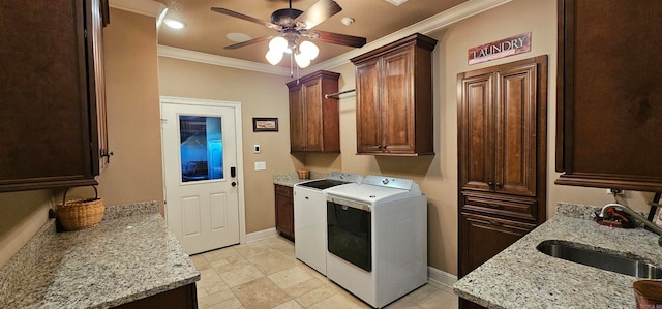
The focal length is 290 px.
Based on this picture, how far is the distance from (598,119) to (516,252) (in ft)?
2.33

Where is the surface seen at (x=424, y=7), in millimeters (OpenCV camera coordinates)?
(806, -1265, 2486)

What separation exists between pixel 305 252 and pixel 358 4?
2598 mm

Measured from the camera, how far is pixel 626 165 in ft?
2.99

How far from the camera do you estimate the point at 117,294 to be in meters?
1.08

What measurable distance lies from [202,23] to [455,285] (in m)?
2.91

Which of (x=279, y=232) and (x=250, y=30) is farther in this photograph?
(x=279, y=232)

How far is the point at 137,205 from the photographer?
7.45ft

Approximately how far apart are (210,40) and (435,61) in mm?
2393

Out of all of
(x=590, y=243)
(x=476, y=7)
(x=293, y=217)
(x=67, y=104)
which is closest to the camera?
(x=67, y=104)

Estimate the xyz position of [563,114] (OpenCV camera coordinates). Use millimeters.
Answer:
(811, -141, 1008)

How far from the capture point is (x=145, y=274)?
124cm

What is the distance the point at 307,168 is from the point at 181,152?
1.78 m

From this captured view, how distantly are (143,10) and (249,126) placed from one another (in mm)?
1968

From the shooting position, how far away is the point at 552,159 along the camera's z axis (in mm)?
2070

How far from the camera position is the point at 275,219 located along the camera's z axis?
171 inches

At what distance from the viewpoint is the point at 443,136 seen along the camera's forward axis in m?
2.73

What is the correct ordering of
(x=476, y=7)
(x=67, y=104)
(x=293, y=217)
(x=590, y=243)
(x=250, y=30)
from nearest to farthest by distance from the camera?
(x=67, y=104), (x=590, y=243), (x=476, y=7), (x=250, y=30), (x=293, y=217)

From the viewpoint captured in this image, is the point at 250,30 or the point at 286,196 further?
the point at 286,196

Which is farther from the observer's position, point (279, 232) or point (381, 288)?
point (279, 232)

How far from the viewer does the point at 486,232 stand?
244cm

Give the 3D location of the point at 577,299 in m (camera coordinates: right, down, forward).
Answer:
(0.82, 0.48, 0.96)

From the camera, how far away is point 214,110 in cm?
379
